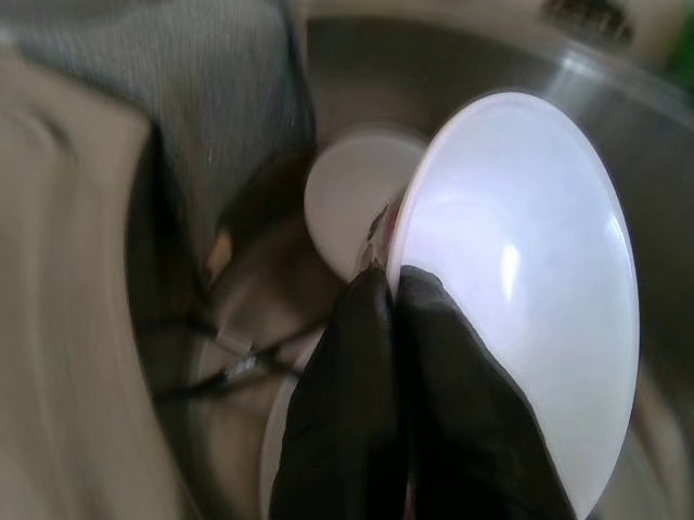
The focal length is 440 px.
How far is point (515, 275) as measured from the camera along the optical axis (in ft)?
0.583

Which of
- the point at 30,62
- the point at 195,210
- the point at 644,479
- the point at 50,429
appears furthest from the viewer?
the point at 644,479

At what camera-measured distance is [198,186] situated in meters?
0.200

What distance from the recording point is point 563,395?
174mm

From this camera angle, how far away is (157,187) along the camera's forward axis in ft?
0.564

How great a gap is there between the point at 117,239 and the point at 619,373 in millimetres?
189

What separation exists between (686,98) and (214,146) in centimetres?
31.0

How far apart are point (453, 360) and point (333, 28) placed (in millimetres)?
255

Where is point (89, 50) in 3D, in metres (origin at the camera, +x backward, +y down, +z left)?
(-0.161, -0.075, 0.095)

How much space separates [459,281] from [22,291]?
13.3 cm

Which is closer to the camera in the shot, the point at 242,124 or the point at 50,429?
the point at 50,429

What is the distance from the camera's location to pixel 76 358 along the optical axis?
10.1 cm

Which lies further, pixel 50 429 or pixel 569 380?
pixel 569 380

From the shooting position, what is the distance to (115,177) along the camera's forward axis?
0.459 feet

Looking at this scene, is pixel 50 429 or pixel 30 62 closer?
pixel 50 429

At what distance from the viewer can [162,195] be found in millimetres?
177

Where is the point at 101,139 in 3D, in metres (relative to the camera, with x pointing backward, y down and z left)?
(-0.142, -0.038, 0.080)

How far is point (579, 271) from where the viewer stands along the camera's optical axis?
0.576ft

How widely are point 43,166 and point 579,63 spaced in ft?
1.096

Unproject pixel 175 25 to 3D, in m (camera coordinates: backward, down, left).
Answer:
(-0.193, -0.101, 0.076)

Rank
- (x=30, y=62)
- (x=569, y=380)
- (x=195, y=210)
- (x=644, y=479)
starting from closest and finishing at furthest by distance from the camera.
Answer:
(x=30, y=62) < (x=569, y=380) < (x=195, y=210) < (x=644, y=479)

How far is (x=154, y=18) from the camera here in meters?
0.190

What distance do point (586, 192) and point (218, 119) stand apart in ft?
0.514
